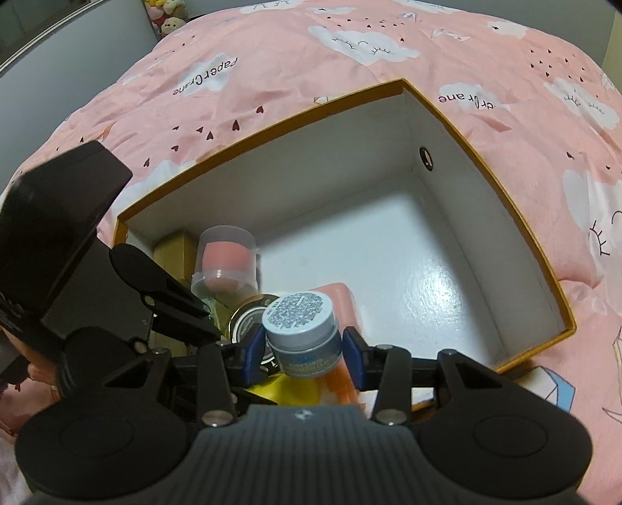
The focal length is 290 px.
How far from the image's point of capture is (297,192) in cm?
29.1

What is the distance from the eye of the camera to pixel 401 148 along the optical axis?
0.270m

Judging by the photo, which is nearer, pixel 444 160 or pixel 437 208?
pixel 444 160

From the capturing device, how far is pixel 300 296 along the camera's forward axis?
144 millimetres

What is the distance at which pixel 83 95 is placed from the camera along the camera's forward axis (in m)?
1.125

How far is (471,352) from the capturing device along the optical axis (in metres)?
0.203

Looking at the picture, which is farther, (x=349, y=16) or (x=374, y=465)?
(x=349, y=16)

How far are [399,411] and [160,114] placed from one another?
0.628m

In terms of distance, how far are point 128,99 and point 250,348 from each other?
0.728m

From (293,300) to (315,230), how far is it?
0.549 ft

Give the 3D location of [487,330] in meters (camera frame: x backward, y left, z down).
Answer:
(-0.205, -0.144, 0.062)

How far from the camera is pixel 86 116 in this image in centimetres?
56.9

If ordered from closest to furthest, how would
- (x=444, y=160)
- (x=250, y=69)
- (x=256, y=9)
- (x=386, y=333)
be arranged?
1. (x=444, y=160)
2. (x=386, y=333)
3. (x=250, y=69)
4. (x=256, y=9)

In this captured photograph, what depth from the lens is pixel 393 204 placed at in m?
0.289

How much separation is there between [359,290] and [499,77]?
583mm

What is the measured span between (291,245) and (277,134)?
0.117m

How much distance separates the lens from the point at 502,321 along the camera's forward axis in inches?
7.41

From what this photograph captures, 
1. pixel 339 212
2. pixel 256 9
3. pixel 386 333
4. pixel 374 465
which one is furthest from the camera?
pixel 256 9

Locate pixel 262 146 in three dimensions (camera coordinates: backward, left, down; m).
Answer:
(-0.236, 0.040, -0.090)

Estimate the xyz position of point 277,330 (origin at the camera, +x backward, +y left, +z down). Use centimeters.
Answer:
(-12.8, 1.5, 3.4)

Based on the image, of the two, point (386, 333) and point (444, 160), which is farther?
point (386, 333)

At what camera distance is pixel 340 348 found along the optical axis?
0.135 meters

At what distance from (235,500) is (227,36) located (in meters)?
0.737
